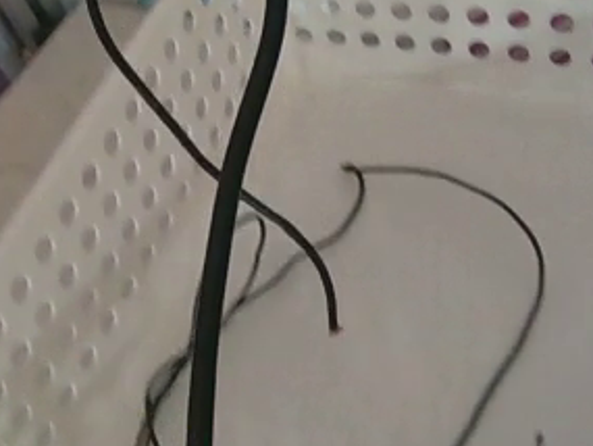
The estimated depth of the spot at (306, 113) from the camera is 34.7 cm.
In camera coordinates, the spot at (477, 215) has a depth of 30.2 cm.
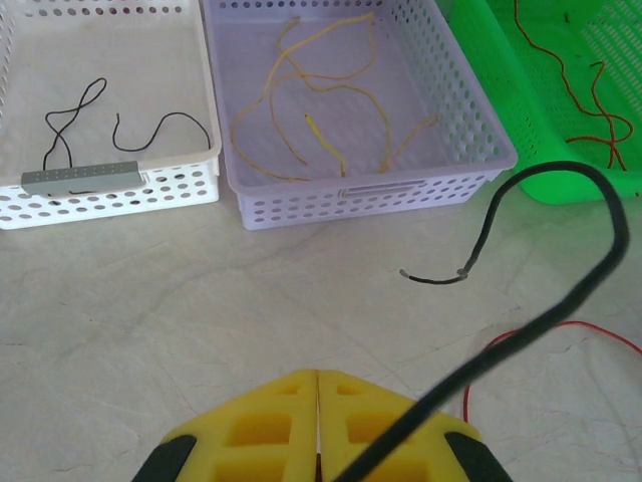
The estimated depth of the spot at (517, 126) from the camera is 39.1 cm.
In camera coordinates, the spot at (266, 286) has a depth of 35.1 cm.
